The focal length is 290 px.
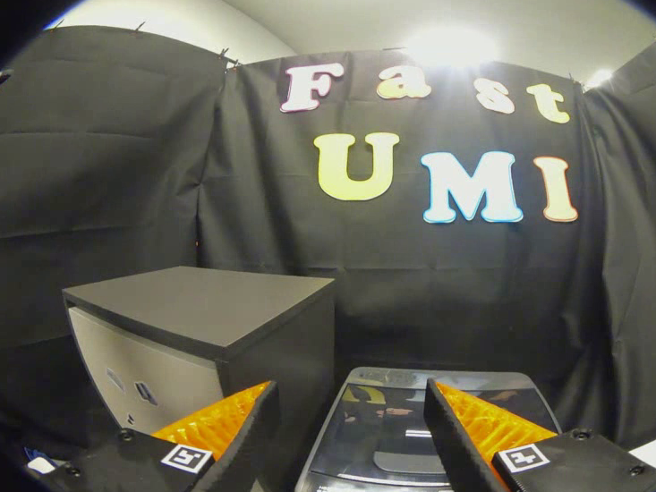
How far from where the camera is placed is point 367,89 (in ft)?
3.454

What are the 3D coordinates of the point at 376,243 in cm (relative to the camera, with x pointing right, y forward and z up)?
(16.9, 100.3, 1.0)

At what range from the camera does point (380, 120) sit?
1040mm

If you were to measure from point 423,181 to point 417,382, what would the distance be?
0.790 meters

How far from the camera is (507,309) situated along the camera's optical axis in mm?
855

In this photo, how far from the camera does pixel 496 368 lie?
0.853m

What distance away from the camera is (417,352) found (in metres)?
0.928

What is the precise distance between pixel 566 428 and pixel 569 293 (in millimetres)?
653

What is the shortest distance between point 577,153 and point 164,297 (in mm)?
1472

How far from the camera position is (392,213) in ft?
3.281

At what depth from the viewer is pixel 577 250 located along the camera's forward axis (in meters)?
0.815

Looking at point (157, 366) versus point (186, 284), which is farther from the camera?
point (186, 284)

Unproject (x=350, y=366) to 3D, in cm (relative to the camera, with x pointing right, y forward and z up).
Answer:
(7.6, 99.2, -51.6)

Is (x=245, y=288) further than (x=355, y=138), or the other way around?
(x=355, y=138)

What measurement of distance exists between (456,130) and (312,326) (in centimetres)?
100.0

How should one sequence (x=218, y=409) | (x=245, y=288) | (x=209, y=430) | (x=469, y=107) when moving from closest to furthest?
(x=209, y=430) < (x=218, y=409) < (x=245, y=288) < (x=469, y=107)

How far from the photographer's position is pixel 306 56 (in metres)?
1.092

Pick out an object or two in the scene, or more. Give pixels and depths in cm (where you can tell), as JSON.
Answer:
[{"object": "dark cabinet", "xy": [199, 332], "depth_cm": 23.8}, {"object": "washing machine", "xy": [404, 466]}]
